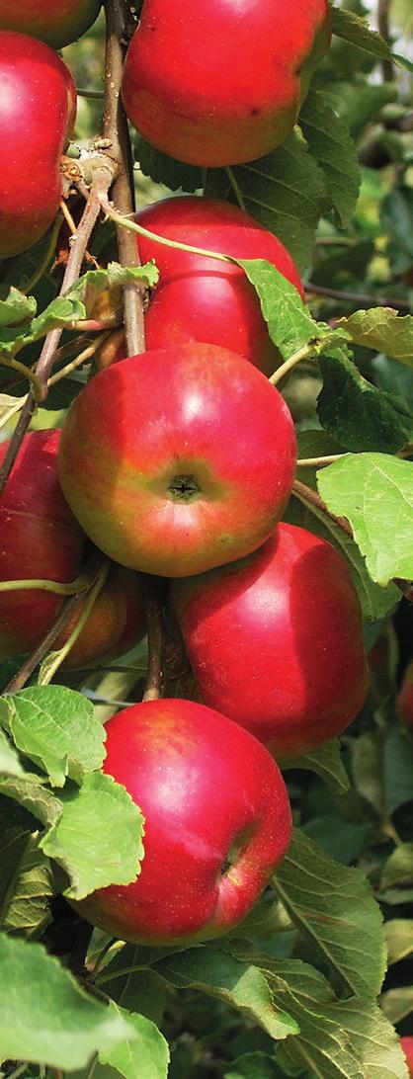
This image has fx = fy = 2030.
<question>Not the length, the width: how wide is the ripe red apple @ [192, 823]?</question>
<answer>6.9 centimeters.</answer>
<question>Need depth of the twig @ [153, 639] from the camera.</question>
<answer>65.5 centimeters.</answer>
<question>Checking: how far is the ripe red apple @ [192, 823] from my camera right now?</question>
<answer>58.3 centimeters.</answer>
